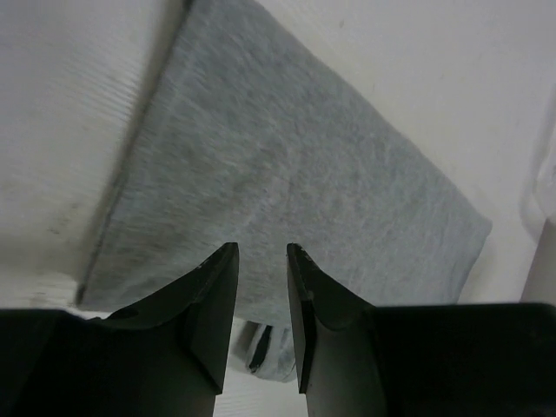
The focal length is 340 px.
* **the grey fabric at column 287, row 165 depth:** 216 millimeters
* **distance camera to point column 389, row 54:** 258 millimeters
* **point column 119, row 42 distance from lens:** 143 millimeters
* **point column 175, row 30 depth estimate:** 156 millimeters
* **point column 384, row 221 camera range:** 300 millimeters
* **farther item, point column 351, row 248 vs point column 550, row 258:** point column 550, row 258
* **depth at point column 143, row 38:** 148 millimeters
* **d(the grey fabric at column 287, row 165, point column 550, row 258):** 773 millimeters
